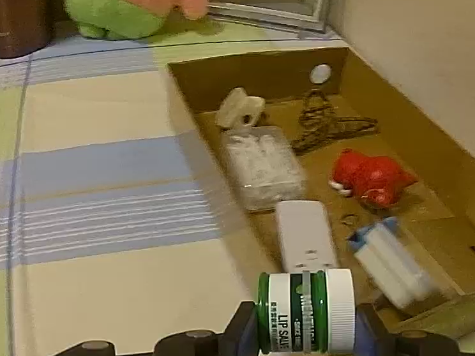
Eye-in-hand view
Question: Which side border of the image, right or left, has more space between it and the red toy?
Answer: left

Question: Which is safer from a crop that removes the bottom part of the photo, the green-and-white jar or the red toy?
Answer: the red toy

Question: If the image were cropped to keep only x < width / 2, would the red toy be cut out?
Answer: yes

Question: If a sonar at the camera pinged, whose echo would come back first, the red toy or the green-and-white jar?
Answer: the green-and-white jar

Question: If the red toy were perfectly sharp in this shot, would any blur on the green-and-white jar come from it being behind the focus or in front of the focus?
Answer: in front of the focus

